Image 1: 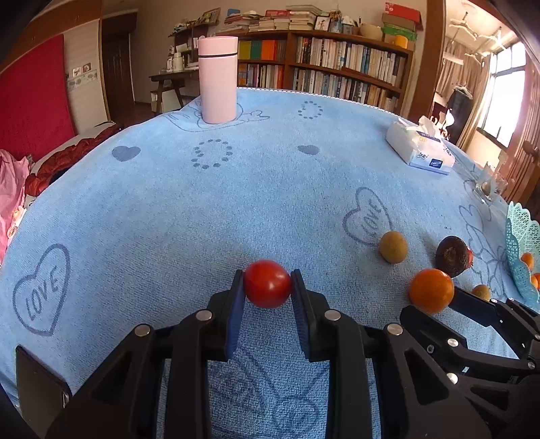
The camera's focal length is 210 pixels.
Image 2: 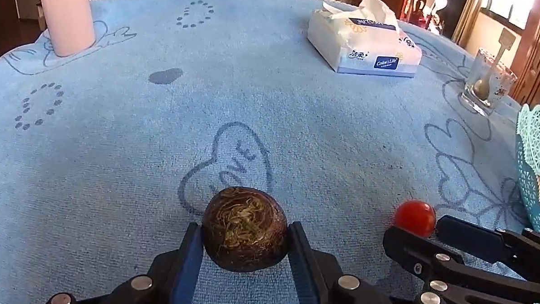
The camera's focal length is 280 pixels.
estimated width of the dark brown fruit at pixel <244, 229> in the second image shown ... 3.6 centimeters
